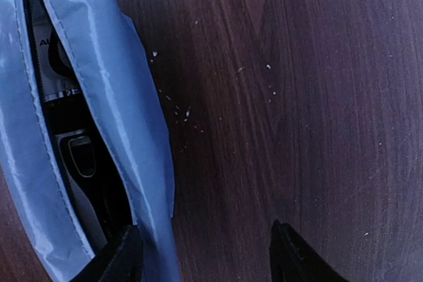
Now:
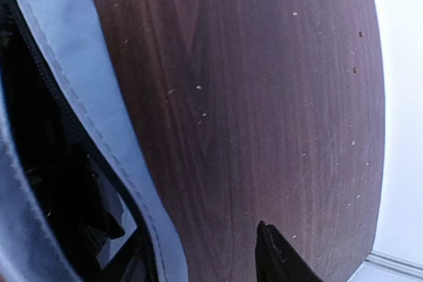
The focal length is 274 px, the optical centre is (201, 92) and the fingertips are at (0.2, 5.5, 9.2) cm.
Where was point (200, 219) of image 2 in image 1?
[267, 201]
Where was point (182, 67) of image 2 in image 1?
[252, 47]
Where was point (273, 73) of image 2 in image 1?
[344, 56]
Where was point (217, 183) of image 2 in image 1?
[286, 164]
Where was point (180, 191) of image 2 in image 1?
[248, 168]
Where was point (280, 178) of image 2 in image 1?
[353, 167]
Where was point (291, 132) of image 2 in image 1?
[366, 119]
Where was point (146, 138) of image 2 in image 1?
[216, 113]
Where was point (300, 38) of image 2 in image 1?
[371, 22]
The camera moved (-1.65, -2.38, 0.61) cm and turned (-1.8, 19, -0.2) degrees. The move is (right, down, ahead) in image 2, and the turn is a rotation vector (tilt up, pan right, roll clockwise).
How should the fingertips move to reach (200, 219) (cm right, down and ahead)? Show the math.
Same point in image 1: (267, 201)
Lens distortion: too large to triangulate
Depth by eye ≈ 21.5 cm
Right of the camera ≈ -0.1 cm
Down from the camera ≈ 10.8 cm
From the fingertips = (right, down, depth) - fingertips = (-0.1, 10.8, 21.5) - (0.2, 5.5, 9.2) = (-0.3, 5.3, 12.3) cm
Between the fingers? no
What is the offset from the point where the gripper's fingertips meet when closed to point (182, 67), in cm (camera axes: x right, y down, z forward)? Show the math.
Same point in image 1: (252, 47)
Lens distortion: small
With the camera's turn undone = (252, 47) rotated by (1.8, -19, 0.2) degrees = (160, 38)
Parallax in y = 38 - 67 = -29 px
Pixels from centre = 38 - 92 = -54 px
Depth = (focal length × move down - pixels from centre × move ahead) / parallax = (274 × (-2.38) - (-54) × 0.61) / (-29) = (-652.12 - (-32.94)) / (-29) = -619.18 / (-29) = 21.4 cm
Right of the camera = (x - centre x) × depth / focal length = (182 - 201) × 21.4 / 274 = -1.5 cm
Down from the camera = (y - centre y) × depth / focal length = (67 - 92) × 21.4 / 274 = -2.0 cm
From the fingertips = (right, down, depth) - fingertips = (-1.5, -2.0, 21.4) - (0.2, 5.5, 9.2) = (-1.7, -7.5, 12.2) cm
Between the fingers? no
